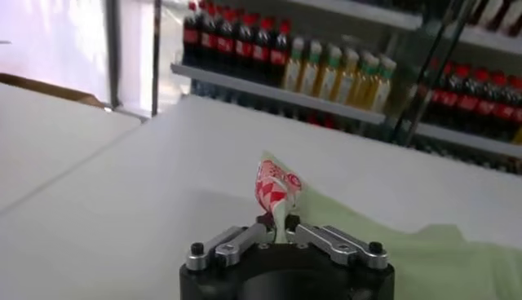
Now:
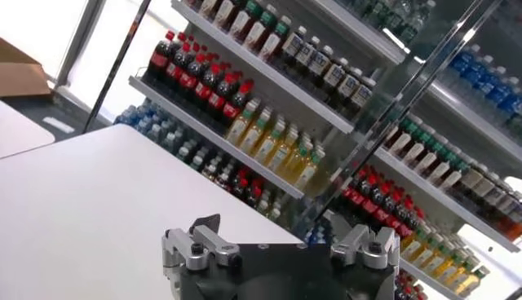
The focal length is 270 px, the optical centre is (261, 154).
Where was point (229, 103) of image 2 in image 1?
[274, 50]
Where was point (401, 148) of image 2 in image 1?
[493, 18]
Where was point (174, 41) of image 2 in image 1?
[197, 11]
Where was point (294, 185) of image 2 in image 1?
[371, 110]
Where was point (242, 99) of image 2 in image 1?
[286, 41]
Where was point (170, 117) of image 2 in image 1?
[220, 91]
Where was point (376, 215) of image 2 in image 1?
[479, 110]
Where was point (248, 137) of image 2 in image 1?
[306, 77]
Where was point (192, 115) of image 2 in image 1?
[242, 78]
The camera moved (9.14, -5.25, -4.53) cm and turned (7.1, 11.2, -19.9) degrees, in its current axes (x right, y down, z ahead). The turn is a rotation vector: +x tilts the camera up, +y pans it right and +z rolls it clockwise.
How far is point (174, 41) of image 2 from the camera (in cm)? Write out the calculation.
Same point in image 1: (197, 11)
Lens distortion: small
Without the rotation = (197, 11) rotated by (-7.1, -11.2, 19.9) degrees = (193, 24)
Disparity in x = 193 - 174 = 19 px
Pixels from centre = 193 - 261 = -68 px
Depth = (focal length * move right - pixels from centre * move ahead) / disparity = (270 * 9.14 - (-68) * (-4.53)) / 19 = (2467.8 - 308.04) / 19 = 2159.76 / 19 = 113.7 cm
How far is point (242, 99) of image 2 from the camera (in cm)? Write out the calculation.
Same point in image 1: (286, 41)
Lens distortion: small
Without the rotation = (286, 41) rotated by (-7.1, -11.2, 19.9) degrees = (264, 84)
Disparity in x = 264 - 242 = 22 px
Pixels from centre = 264 - 261 = 3 px
Depth = (focal length * move right - pixels from centre * move ahead) / disparity = (270 * 9.14 - 3 * (-4.53)) / 22 = (2467.8 - (-13.59)) / 22 = 2481.39 / 22 = 112.8 cm
